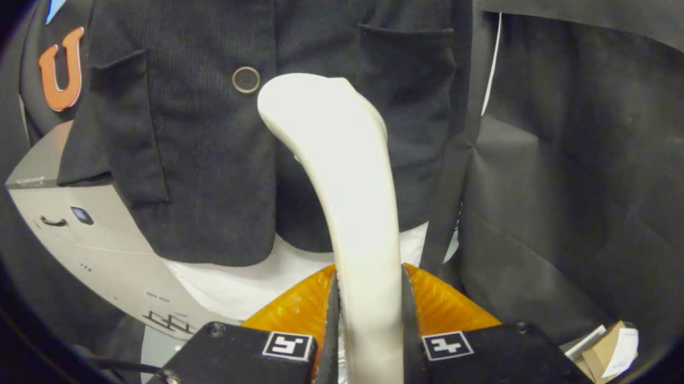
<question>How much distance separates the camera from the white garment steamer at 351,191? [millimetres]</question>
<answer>~123 millimetres</answer>
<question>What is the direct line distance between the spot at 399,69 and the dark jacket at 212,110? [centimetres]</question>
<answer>~15.2 centimetres</answer>
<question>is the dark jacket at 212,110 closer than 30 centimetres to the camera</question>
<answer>yes</answer>
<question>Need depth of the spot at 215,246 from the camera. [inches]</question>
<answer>~9.1 inches</answer>
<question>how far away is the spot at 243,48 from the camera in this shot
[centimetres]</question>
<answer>~15.4 centimetres</answer>
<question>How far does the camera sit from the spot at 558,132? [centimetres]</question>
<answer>~50.2 centimetres</answer>
